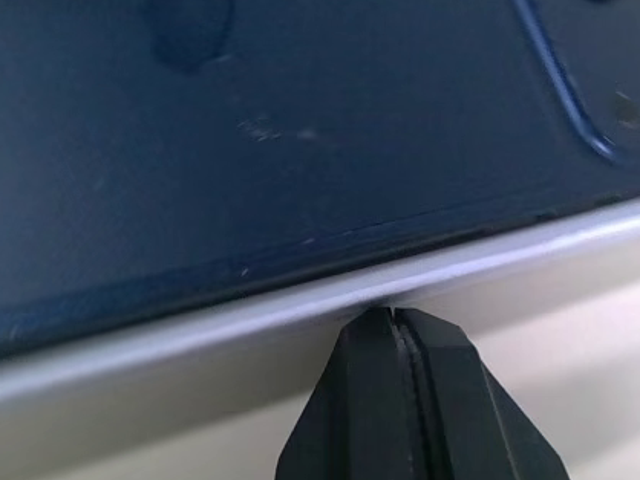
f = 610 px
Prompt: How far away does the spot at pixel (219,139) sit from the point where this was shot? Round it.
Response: 3 inches

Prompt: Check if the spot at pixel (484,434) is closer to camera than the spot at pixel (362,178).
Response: yes

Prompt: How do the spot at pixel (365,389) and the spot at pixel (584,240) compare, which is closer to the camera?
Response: the spot at pixel (365,389)

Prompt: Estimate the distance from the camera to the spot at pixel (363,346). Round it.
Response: 3 inches

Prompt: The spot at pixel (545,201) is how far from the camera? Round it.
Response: 4 inches

